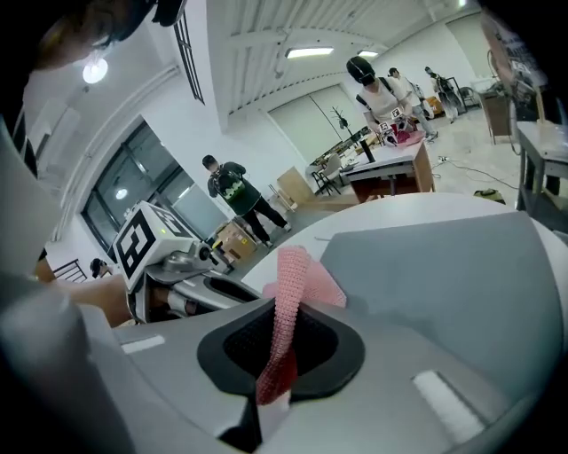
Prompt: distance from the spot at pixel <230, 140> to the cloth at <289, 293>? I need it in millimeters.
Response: around 3541 millimeters

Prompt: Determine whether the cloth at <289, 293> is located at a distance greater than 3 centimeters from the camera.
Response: yes

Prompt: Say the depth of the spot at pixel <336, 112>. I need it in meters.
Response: around 3.050 meters

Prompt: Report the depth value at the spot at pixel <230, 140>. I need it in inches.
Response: around 104.0 inches

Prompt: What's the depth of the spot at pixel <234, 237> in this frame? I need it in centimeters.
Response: around 235.8 centimeters

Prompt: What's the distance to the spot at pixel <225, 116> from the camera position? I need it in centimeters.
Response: around 209.0 centimeters

